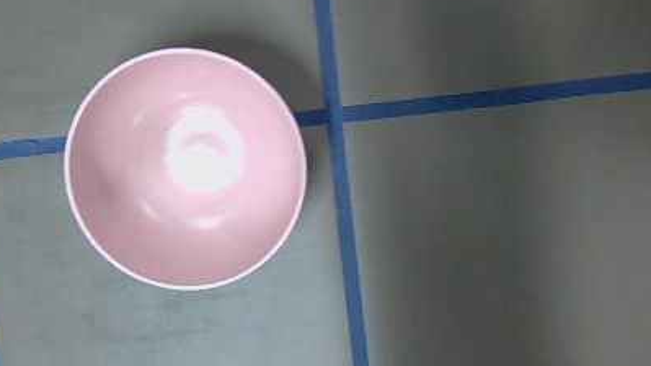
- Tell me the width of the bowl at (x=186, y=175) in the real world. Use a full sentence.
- The width across the bowl at (x=186, y=175) works out to 5.3 inches.
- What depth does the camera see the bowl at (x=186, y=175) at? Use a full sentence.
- The bowl at (x=186, y=175) has a depth from the camera of 18.3 inches.
